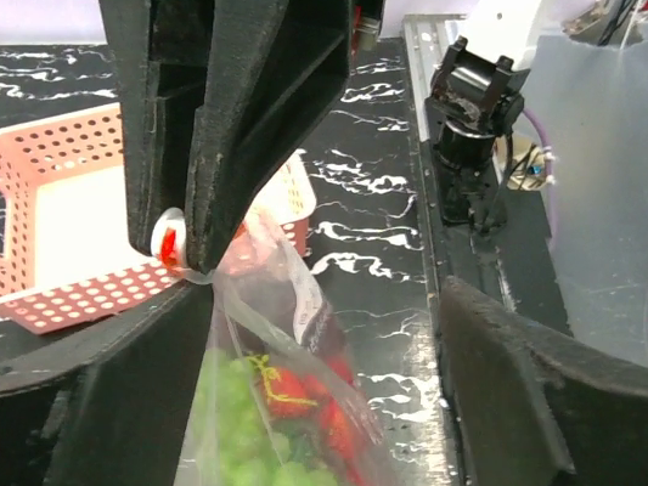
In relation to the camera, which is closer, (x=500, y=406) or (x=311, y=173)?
(x=500, y=406)

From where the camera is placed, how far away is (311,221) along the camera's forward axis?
0.515 metres

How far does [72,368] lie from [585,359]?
87 mm

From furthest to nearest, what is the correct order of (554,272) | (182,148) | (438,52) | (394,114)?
(438,52), (394,114), (554,272), (182,148)

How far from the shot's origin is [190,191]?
0.394 ft

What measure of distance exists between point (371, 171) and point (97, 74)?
16.32 inches

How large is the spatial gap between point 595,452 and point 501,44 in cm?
42.2

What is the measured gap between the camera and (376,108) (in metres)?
0.611

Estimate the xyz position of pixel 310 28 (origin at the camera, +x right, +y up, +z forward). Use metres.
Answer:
(-0.004, 0.061, 0.132)

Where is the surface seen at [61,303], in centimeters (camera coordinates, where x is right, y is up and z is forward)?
(-22.4, -5.1, 40.8)

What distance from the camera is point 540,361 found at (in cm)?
8.2

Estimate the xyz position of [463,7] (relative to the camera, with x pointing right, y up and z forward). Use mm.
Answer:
(213, 358, 708)

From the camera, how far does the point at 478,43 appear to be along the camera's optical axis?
1.387 ft

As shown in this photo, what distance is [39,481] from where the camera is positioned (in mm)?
67

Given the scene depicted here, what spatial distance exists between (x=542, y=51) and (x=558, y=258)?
13.93 inches

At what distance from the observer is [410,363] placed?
1.408 ft

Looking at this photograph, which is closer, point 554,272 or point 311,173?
point 554,272

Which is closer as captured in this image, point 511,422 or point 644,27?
point 511,422

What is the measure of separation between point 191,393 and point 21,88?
683 mm

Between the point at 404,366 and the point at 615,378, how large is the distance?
1.210ft

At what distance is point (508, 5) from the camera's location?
1.302 feet

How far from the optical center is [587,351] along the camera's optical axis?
3.48 inches

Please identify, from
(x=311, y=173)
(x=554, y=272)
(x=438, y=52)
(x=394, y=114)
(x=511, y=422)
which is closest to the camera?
(x=511, y=422)
